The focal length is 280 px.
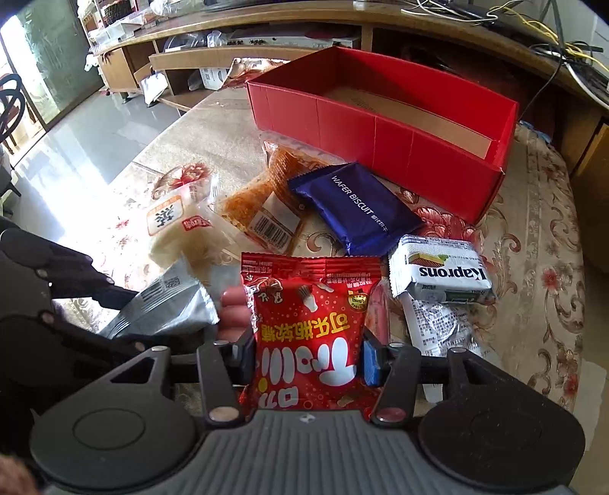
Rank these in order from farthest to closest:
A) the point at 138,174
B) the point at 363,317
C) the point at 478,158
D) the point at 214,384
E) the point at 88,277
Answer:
the point at 138,174, the point at 478,158, the point at 88,277, the point at 363,317, the point at 214,384

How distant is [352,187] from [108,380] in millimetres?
232

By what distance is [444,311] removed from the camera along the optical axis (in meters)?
0.18

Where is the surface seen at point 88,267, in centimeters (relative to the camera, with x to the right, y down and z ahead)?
(-16.1, 0.1, 16.3)

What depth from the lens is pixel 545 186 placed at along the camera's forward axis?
24.6 cm

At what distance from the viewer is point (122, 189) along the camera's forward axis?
0.30m

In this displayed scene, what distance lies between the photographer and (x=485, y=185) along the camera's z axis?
0.19m

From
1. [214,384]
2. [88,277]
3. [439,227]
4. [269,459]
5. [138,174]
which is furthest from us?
[138,174]

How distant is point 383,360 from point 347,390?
2.5 centimetres

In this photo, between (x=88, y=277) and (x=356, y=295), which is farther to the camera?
(x=88, y=277)

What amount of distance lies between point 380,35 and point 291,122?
0.27m

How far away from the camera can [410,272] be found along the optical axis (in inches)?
7.07

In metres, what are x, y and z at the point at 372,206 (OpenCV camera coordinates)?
(0.055, -0.050, 0.235)

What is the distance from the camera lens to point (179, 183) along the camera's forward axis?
289mm

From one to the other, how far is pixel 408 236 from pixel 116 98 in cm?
210.1

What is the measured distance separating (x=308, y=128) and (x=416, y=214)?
0.14m

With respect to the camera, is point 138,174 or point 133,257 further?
point 138,174

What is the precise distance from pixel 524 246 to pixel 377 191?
0.511 feet

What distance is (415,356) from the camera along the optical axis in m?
0.09

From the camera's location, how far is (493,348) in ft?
0.57

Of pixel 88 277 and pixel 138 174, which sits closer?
pixel 88 277

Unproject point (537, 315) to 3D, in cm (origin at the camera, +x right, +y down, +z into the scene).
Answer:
(19.5, 4.3, 18.0)

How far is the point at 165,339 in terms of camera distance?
172 mm
